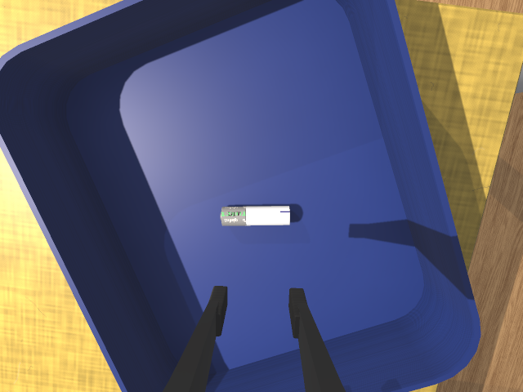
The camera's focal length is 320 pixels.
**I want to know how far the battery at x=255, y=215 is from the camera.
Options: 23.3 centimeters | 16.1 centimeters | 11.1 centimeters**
23.3 centimeters

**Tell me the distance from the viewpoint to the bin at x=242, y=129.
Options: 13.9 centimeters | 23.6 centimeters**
23.6 centimeters

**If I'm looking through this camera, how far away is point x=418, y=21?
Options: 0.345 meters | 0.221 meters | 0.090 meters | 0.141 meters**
0.221 meters

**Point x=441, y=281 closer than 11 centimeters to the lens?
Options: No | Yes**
No

